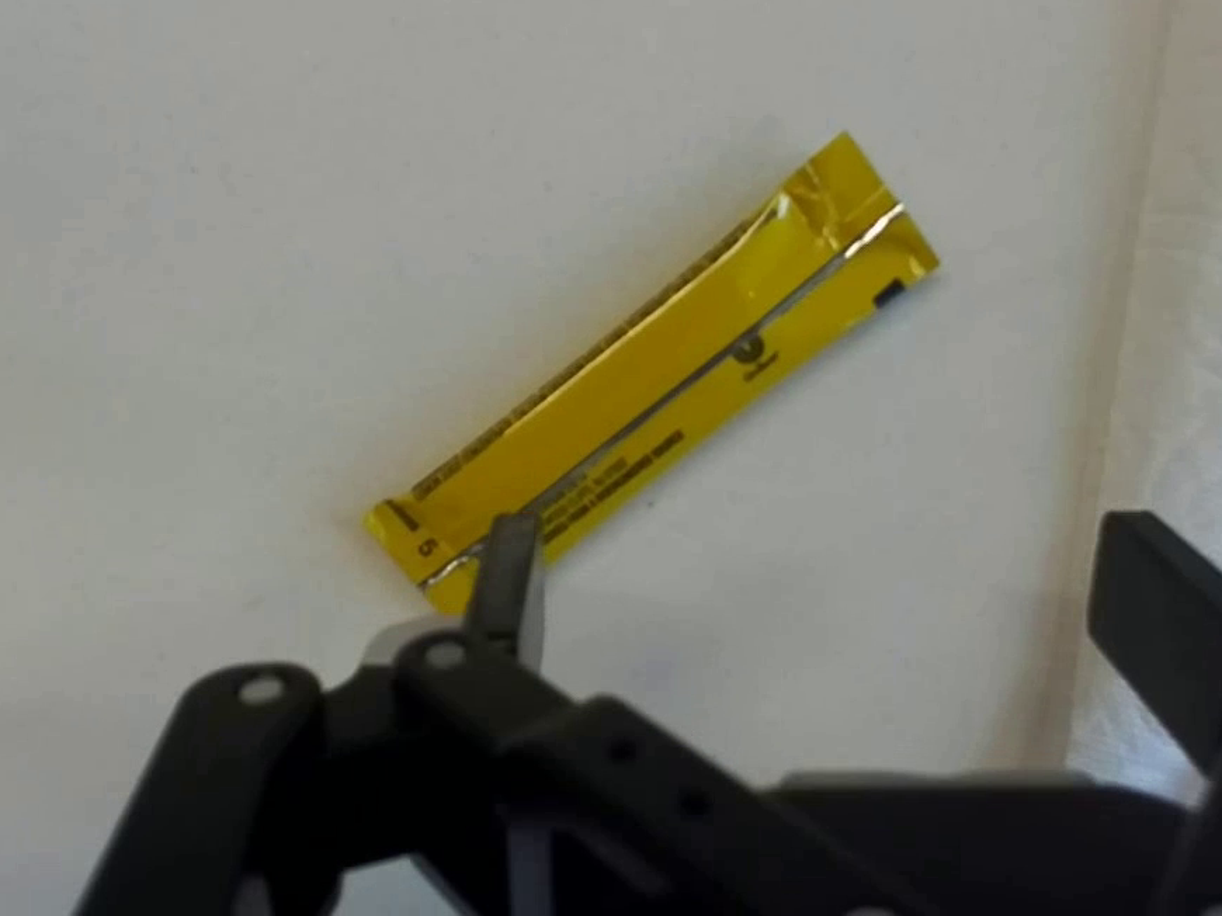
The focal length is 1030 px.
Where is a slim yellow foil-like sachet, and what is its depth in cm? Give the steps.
Location: (826, 253)
Edge pixels: (411, 581), (894, 196)
Span in pixels = √((894 - 411)² + (581 - 196)²) = 618 px
Physical span ≈ 10.7 cm
Depth = focal length × physical span / span in pixels = 1030 × 10.7 / 618 = 17.8 cm
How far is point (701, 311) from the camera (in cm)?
17.5
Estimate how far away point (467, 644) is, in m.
0.12
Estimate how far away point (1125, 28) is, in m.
0.18
